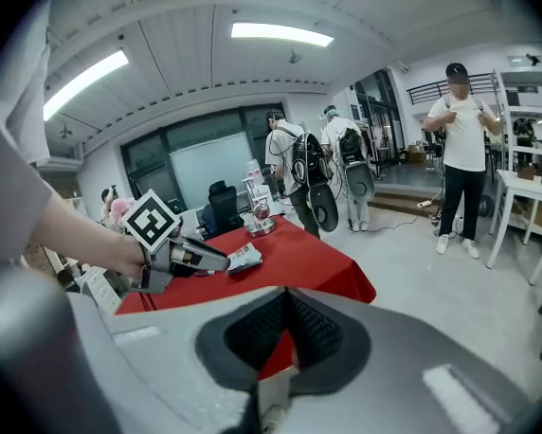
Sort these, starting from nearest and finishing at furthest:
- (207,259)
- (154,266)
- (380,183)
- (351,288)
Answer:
(154,266) → (207,259) → (351,288) → (380,183)

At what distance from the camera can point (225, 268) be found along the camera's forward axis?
0.278 meters

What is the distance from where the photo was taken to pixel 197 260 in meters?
0.242

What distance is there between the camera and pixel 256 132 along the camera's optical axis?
9.465 feet

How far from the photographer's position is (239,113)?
2.709 meters

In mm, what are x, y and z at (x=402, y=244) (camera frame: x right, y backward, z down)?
(1430, -1199, 299)

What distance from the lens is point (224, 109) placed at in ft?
8.396

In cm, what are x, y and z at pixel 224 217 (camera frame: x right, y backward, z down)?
(-70.0, -212.3, 0.6)

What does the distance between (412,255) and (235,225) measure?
2187 millimetres

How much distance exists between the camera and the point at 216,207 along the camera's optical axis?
2093 mm

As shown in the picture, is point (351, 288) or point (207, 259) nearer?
point (207, 259)

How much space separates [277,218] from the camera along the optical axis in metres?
0.778

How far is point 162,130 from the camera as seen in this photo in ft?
7.631

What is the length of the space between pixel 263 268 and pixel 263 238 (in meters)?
0.204

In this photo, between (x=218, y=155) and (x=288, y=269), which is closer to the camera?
(x=288, y=269)

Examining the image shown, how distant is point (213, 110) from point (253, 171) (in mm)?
1632

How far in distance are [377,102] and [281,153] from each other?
5636 millimetres

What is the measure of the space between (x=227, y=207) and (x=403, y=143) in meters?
7.380

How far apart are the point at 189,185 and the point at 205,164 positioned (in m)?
0.530

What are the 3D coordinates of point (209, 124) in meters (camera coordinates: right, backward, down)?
(-1.291, -2.605, -1.890)

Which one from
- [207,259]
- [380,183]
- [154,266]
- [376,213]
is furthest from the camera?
[380,183]

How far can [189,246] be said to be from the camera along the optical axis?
0.767ft

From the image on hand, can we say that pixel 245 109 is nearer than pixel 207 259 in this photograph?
No
